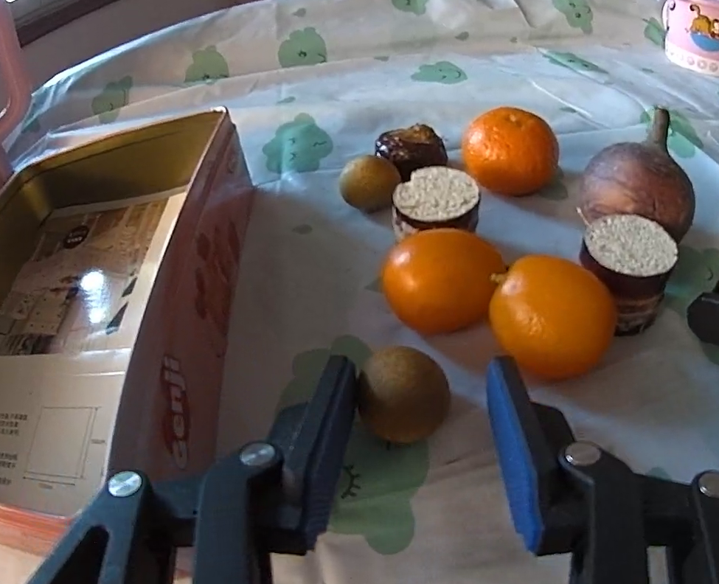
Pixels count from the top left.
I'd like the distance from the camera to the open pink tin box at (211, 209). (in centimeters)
16.6
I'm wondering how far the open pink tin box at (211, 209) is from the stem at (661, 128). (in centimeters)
18.1
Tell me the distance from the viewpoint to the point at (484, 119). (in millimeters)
191
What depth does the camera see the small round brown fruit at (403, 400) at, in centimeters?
10.8
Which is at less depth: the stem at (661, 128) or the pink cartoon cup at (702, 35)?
stem
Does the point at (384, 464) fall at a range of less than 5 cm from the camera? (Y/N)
N
